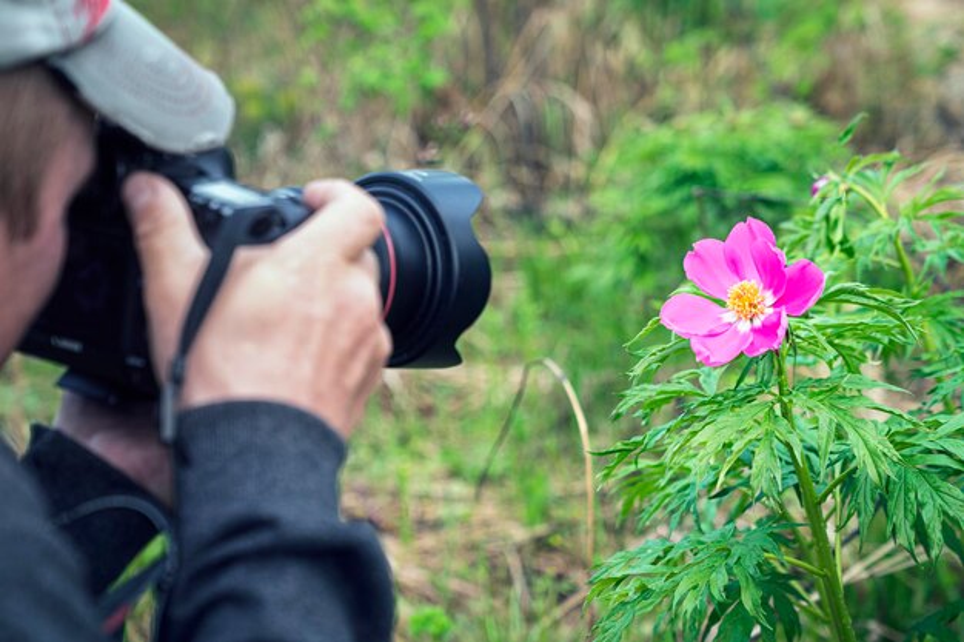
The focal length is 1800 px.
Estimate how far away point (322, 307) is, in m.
0.747
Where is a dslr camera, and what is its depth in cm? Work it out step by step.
Location: (208, 183)
Edge pixels: (60, 276), (481, 248)
Span in pixels = sqrt((481 - 60)^2 + (276 - 248)^2) = 422 px
Actual span ≈ 20.3 cm
Depth = focal length * actual span / span in pixels = 1800 * 20.3 / 422 = 86.6 cm
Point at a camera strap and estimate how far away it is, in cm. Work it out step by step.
Location: (200, 308)
Edge pixels: (160, 438), (241, 213)
Span in pixels = sqrt((241 - 160)^2 + (438 - 213)^2) = 239 px
Actual span ≈ 9.9 cm
Depth = focal length * actual span / span in pixels = 1800 * 9.9 / 239 = 74.6 cm
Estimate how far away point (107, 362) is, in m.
0.864
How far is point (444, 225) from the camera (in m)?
0.877
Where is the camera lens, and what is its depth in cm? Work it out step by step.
Location: (428, 264)
Edge pixels: (424, 170), (435, 367)
Span in pixels = sqrt((435 - 424)^2 + (367 - 170)^2) = 197 px
Actual span ≈ 9.6 cm
Depth = focal length * actual span / span in pixels = 1800 * 9.6 / 197 = 87.7 cm
